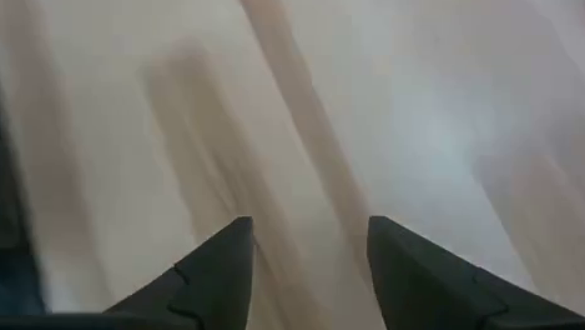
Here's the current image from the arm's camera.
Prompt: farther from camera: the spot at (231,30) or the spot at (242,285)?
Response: The spot at (231,30).

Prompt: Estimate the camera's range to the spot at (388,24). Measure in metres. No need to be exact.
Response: 0.14 m.

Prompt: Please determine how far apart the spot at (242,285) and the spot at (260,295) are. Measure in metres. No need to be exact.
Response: 0.04 m.

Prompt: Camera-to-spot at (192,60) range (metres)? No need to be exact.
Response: 0.14 m.

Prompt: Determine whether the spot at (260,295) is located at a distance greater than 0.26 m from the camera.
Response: No.

